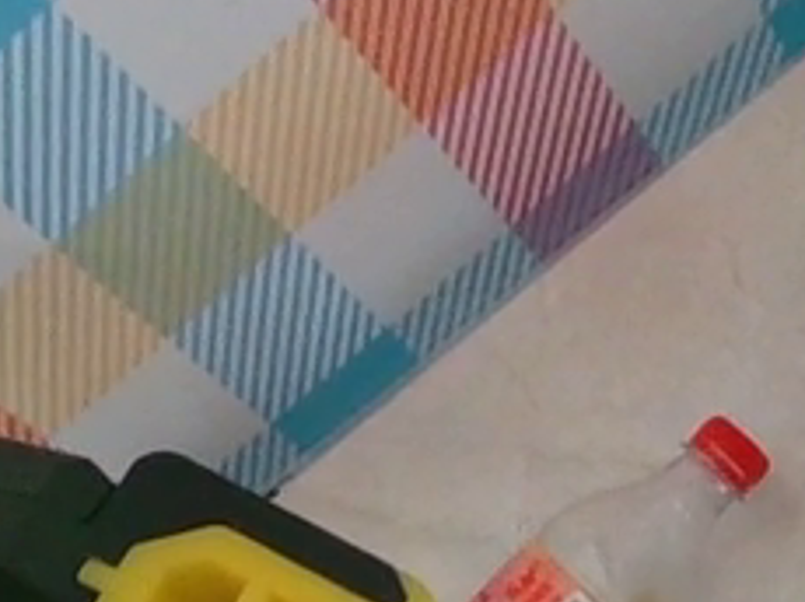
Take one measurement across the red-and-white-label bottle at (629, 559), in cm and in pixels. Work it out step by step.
True size: about 4.8 cm
Edges: (575, 505), (667, 597)
Size in pixels = sqrt((667 - 575)^2 + (597 - 505)^2) = 130 px
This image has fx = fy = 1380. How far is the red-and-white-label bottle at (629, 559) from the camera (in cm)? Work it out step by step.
Depth = focal length * true size / size in pixels = 1380 * 4.8 / 130 = 51.0 cm
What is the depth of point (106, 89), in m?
0.638
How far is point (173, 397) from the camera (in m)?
0.751
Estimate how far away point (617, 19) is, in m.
0.700
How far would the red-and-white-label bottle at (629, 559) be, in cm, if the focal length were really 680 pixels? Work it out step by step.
Depth = focal length * true size / size in pixels = 680 * 4.8 / 130 = 25.1 cm
